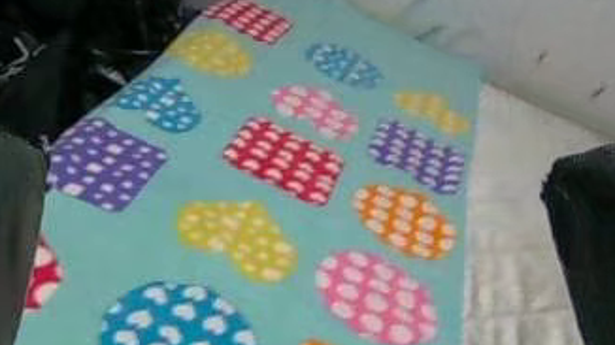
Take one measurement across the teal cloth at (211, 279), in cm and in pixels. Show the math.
Actual span ≈ 37.8 cm
Endpoints: (52, 248), (461, 329)
Span in pixels = √((461 - 52)² + (329 - 248)²) = 417 px
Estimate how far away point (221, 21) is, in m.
1.095
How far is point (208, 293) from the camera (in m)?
0.637
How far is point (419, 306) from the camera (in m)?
0.724
